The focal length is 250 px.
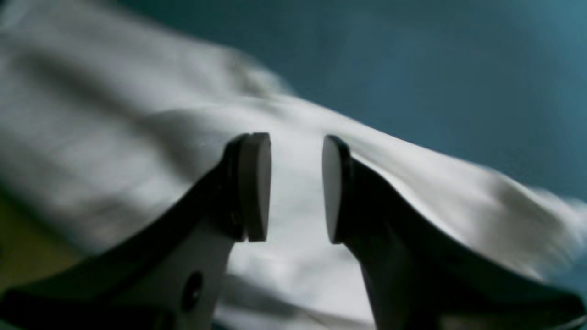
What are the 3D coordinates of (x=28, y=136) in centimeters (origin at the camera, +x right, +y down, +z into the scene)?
(-27.1, -2.9, 25.2)

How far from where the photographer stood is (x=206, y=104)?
256mm

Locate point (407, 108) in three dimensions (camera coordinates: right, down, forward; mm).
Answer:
(112, -56, 248)

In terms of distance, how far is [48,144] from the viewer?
24.9 cm

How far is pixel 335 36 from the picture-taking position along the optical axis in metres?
0.272

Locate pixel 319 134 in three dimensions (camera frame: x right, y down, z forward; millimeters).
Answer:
(25, -29, 242)

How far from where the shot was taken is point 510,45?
0.262 meters

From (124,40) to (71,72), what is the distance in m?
0.066

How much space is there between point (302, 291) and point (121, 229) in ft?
0.556

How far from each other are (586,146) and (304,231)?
0.281 metres

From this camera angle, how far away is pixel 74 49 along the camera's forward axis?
0.279 metres

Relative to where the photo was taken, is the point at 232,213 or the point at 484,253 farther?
the point at 484,253

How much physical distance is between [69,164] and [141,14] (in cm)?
18.5

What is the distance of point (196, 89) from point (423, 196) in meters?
0.242

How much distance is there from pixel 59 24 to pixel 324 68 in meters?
0.315

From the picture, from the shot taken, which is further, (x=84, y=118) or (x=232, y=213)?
(x=84, y=118)

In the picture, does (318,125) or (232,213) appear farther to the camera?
(318,125)

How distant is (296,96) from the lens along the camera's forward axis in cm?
25.5

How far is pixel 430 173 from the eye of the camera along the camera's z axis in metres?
0.218

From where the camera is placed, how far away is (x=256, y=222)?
0.306 ft

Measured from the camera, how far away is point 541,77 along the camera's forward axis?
252 mm
